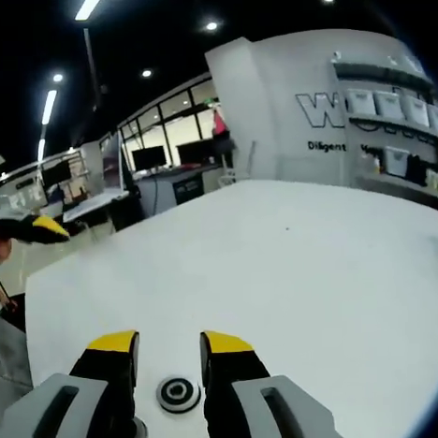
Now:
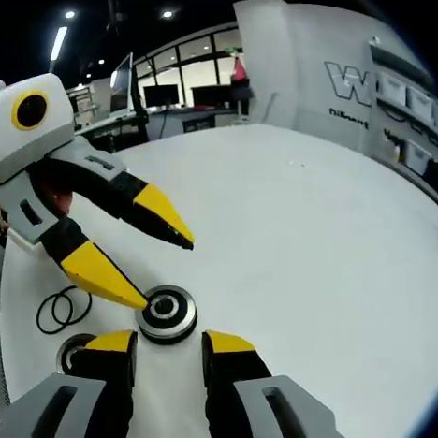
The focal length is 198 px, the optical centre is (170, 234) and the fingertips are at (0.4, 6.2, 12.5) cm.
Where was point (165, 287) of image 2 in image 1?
[176, 376]
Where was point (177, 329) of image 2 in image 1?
[186, 404]
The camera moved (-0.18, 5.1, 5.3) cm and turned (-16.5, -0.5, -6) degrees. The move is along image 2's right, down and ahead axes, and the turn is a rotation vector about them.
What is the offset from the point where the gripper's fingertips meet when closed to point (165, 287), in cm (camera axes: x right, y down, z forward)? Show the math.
Match in image 1: (176, 376)
Lens distortion: too large to triangulate
Depth ≈ 14.0 cm
Right of the camera ≈ -0.4 cm
Down from the camera ≈ 3.9 cm
From the fingertips = (right, down, depth) - fingertips = (-0.4, 3.9, 14.0) - (0.4, 6.2, 12.5) = (-0.8, -2.3, 1.5) cm
Would closing now pinch that exact spot? no
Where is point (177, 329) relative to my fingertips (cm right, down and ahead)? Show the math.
Match in image 1: (186, 404)
Lens distortion: too large to triangulate
Depth ≈ 11.4 cm
Right of the camera ≈ 0.5 cm
Down from the camera ≈ 6.0 cm
From the fingertips = (right, down, depth) - fingertips = (0.5, 6.0, 11.4) - (0.4, 6.2, 12.5) = (0.1, -0.2, -1.1) cm
Would closing now pinch that exact spot? yes
